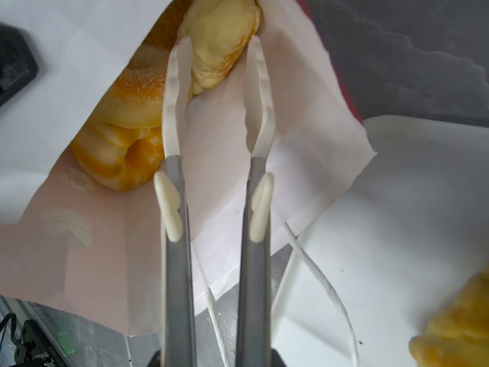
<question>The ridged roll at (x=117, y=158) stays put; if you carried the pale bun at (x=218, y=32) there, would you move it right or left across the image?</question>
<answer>left</answer>
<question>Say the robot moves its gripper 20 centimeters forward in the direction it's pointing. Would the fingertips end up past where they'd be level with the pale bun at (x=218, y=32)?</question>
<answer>yes</answer>
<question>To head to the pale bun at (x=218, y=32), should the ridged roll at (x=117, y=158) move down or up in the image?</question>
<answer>up</answer>
